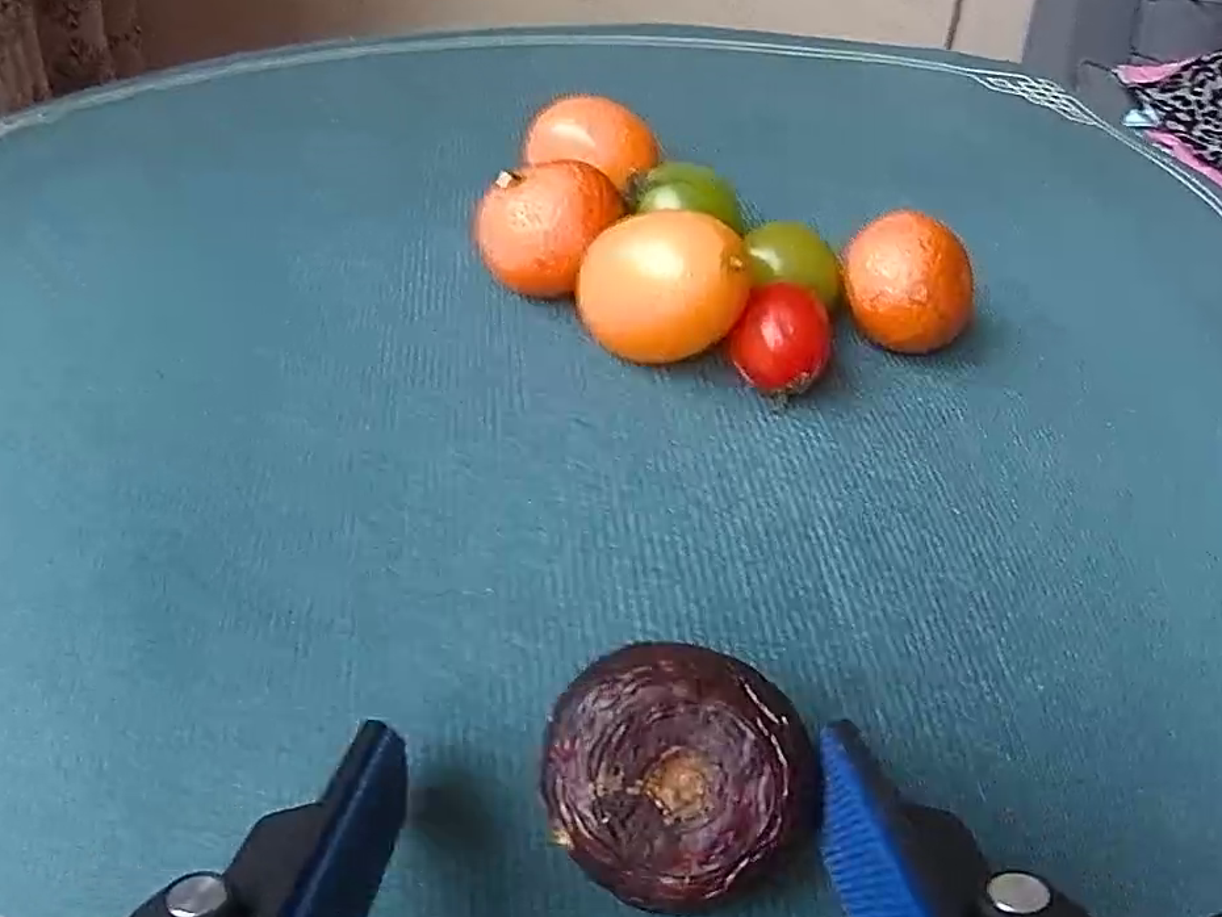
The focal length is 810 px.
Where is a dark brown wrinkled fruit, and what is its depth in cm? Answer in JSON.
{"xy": [678, 766], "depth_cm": 10.8}
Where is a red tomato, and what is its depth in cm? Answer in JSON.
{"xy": [781, 339], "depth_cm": 18.3}
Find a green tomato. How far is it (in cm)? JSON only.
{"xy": [678, 185], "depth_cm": 20.1}
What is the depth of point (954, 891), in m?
0.08
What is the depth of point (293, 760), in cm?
12.7
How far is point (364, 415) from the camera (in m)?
0.18
